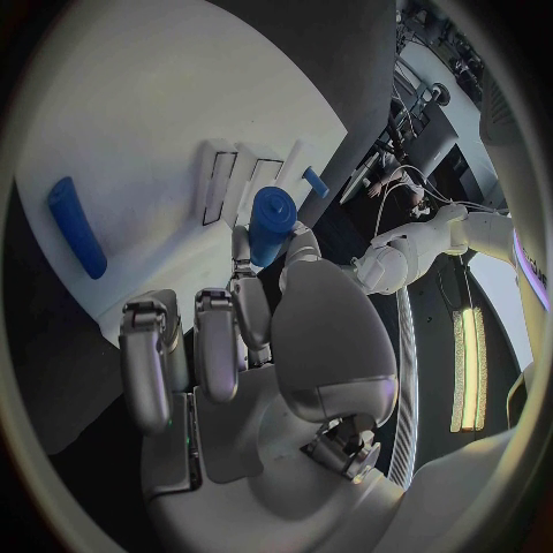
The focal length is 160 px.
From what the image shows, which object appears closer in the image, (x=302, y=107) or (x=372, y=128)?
(x=302, y=107)

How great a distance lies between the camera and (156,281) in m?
0.129

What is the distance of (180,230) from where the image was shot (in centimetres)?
11.7

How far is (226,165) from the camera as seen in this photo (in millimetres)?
93

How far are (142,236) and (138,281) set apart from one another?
0.140ft

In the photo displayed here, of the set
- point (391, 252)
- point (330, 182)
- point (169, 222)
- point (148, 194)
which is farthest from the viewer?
point (330, 182)

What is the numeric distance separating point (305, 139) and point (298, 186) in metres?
0.077

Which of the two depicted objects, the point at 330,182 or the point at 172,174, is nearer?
the point at 172,174

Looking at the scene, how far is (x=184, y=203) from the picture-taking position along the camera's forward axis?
10.2cm

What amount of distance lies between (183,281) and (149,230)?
93 mm

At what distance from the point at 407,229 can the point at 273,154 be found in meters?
0.338

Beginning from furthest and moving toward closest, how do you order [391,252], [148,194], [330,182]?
1. [330,182]
2. [391,252]
3. [148,194]

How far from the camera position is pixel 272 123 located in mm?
108

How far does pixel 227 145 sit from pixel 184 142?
0.029 metres

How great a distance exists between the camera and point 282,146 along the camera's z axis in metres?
0.140

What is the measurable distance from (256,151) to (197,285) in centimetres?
16.8

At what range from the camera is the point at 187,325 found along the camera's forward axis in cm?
28.3

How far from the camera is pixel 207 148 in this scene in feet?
0.269

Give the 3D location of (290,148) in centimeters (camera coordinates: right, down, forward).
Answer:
(2.1, -11.4, 15.1)

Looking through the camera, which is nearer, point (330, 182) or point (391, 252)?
point (391, 252)

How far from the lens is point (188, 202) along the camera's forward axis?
0.341 feet

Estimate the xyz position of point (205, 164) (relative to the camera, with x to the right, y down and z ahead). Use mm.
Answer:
(-44, -59, 88)

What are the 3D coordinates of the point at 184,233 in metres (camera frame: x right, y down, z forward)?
(-0.078, -0.030, 0.124)
